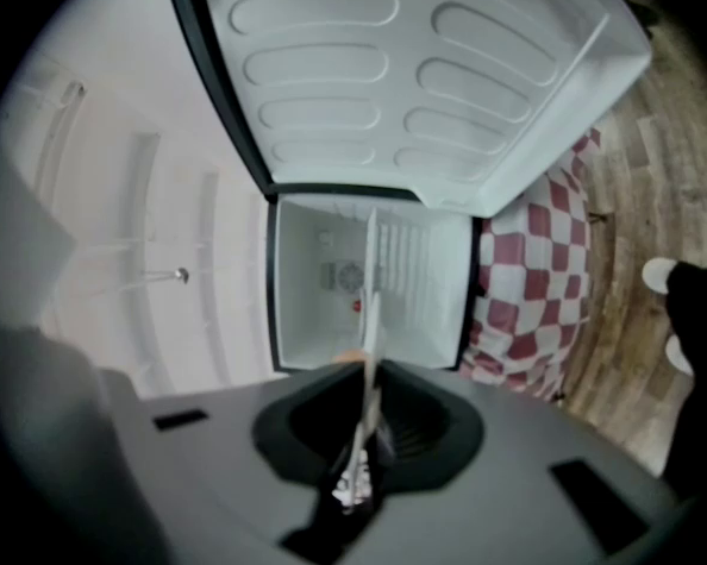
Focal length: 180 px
Is the spot at (475, 268) at less than 90 centimeters from the camera? Return a boolean. -> True
Is the spot at (337, 186) at less than 10 centimeters from the camera? Return a boolean. -> False
Is the spot at (388, 200) at less than 60 centimeters from the camera? Return a boolean. -> True
Is the spot at (202, 248) at less than 100 centimeters from the camera? Return a boolean. -> False
Is the spot at (443, 181) at less than 11 centimeters from the camera? Return a boolean. -> False
Is the spot at (339, 207) at less than 20 centimeters from the camera? Return a boolean. -> False
I want to know how far the spot at (277, 265) is from the camera. In centimetres, please. -> 35.2 centimeters
what's the real distance the spot at (337, 186) to the spot at (277, 265)
In centimetres, please. -> 19.4 centimeters
